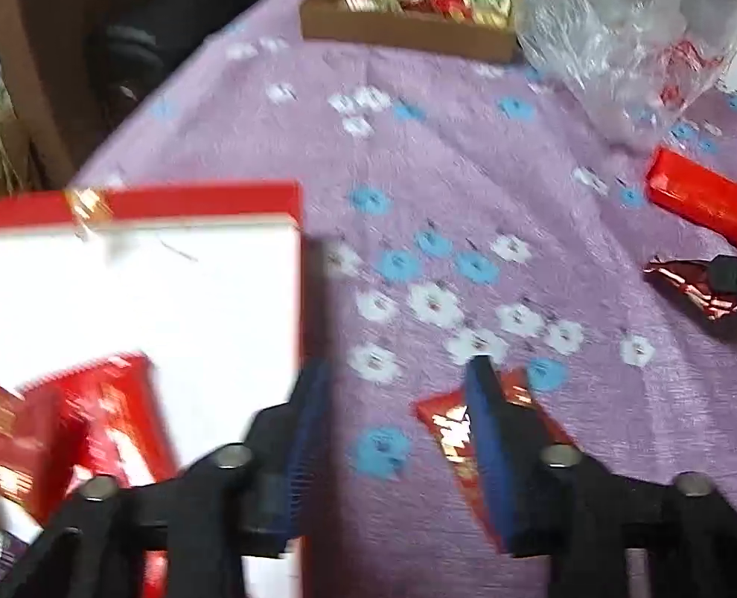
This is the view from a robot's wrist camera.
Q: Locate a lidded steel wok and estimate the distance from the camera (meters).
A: I can't answer that: there isn't a lidded steel wok in the photo.
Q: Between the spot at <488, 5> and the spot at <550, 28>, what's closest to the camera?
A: the spot at <550, 28>
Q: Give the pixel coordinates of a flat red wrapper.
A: <455, 432>
